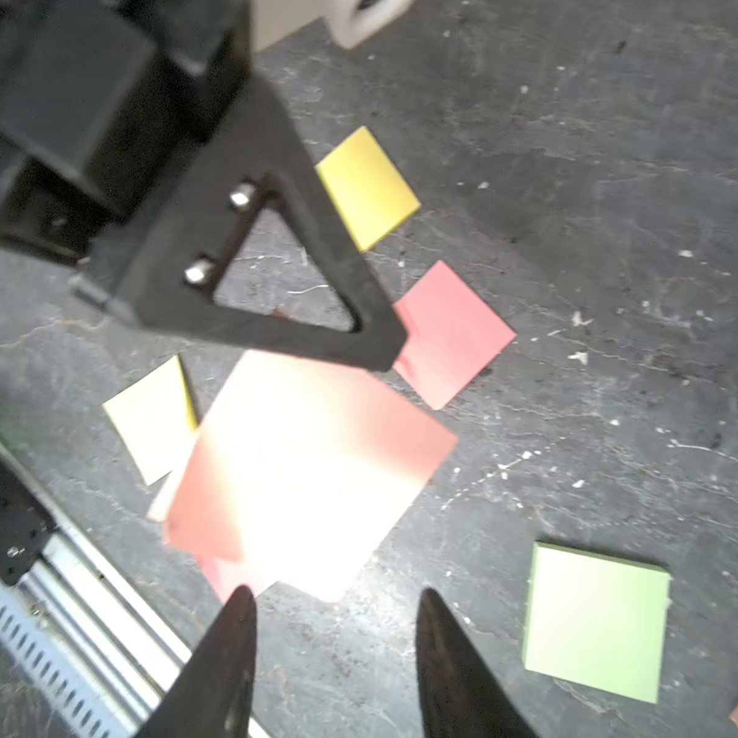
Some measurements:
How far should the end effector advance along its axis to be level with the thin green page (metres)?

0.119 m

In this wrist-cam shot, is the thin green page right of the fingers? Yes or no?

Yes

